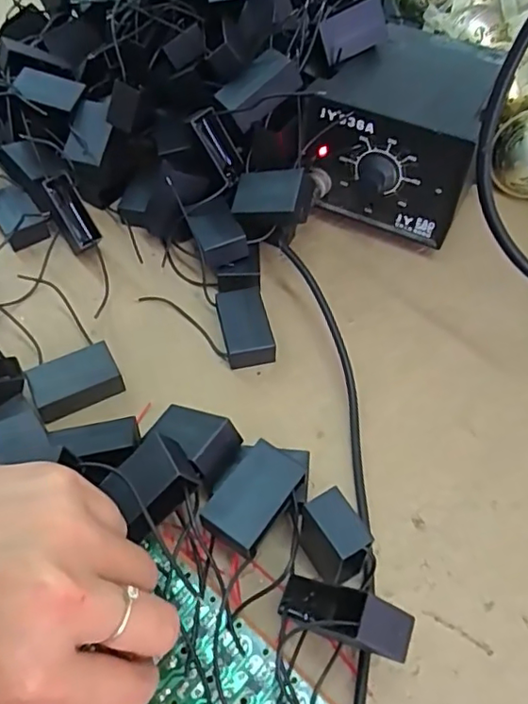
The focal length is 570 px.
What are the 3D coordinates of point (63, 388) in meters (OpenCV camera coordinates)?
(-0.112, 0.020, 0.319)

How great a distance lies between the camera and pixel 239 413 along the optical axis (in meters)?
0.333

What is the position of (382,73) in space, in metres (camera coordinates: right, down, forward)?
(0.080, -0.188, 0.385)

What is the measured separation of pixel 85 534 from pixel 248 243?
0.228m

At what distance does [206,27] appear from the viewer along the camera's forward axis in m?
0.392

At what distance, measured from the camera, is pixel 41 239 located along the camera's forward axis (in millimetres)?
406

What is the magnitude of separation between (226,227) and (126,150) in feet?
0.347

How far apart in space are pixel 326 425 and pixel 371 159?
0.177 meters

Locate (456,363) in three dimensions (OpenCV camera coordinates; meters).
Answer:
(0.119, 0.007, 0.354)

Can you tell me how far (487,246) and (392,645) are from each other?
287 millimetres

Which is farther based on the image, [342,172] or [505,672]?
[342,172]

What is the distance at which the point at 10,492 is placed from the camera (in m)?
0.190

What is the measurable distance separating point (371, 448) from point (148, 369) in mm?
140

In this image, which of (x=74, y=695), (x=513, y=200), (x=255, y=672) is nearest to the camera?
(x=74, y=695)

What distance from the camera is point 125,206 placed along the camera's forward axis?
16.04 inches

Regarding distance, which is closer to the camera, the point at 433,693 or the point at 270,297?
the point at 433,693

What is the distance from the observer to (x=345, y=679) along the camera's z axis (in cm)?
25.3

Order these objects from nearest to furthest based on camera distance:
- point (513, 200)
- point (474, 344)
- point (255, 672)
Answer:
point (255, 672), point (474, 344), point (513, 200)

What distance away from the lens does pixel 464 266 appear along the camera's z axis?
404mm

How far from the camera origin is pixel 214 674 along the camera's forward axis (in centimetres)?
24.4

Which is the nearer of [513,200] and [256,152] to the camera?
[256,152]

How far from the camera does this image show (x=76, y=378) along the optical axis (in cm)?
32.3

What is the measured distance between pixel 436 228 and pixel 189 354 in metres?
0.185
